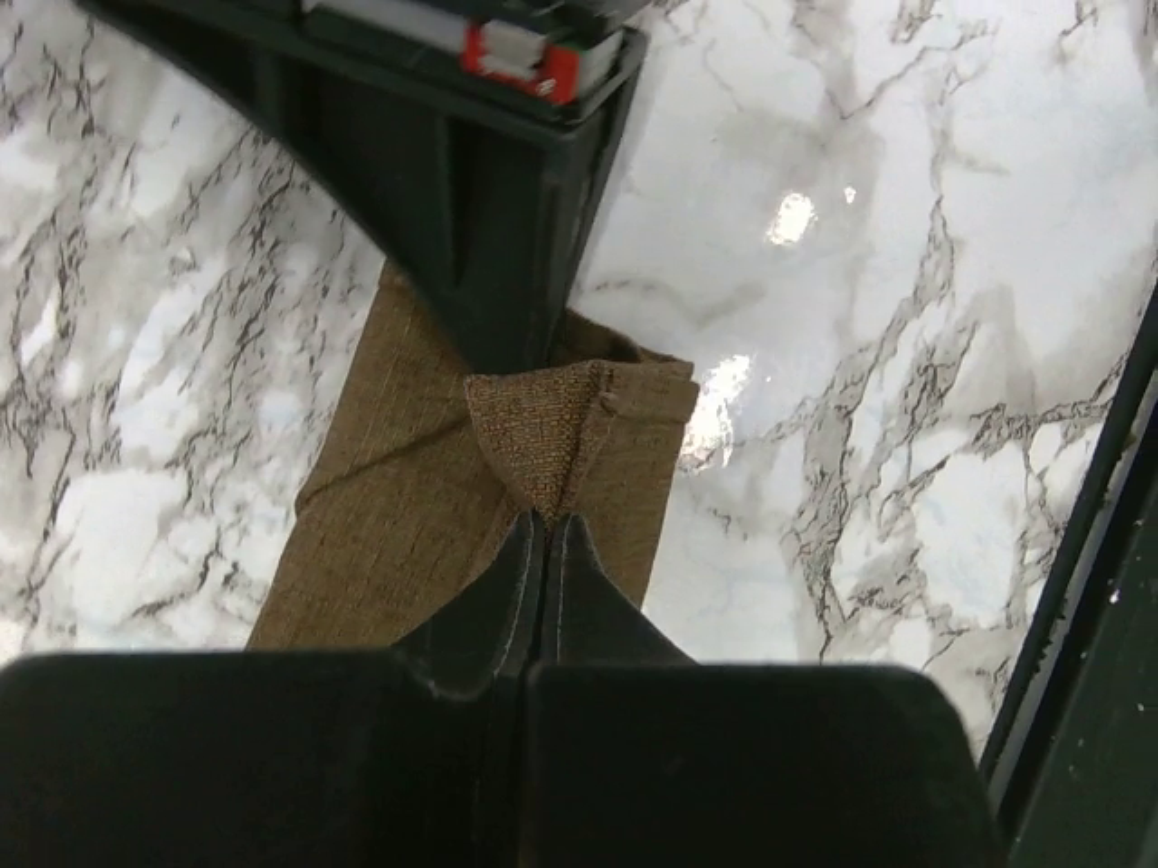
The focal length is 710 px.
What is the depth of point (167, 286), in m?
0.189
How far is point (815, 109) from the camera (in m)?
0.219
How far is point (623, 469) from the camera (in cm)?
15.4
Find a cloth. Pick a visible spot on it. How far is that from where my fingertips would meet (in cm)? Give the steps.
Where the fingertips would meet: at (553, 532), depth ~ 14.9 cm
Cloth: at (436, 452), depth ~ 18.1 cm
Forward = object depth - fingertip depth = 18.1 - 14.9 = 3.2 cm
Right of the fingertips ~ -3.1 cm
Down from the fingertips ~ -1.6 cm
Distance = sqrt(forward**2 + right**2 + down**2) = sqrt(3.2**2 + (-3.1)**2 + (-1.6)**2) = 4.7 cm
